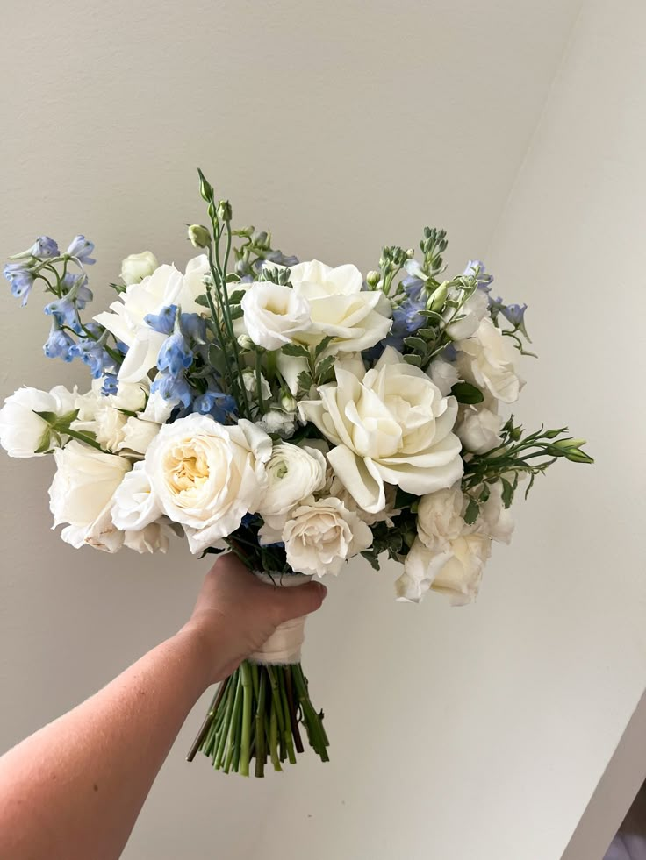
i need the depth for the white ribbon wrap at <285, 630>
(Unit: mm)
Answer:
Approximately 923 mm
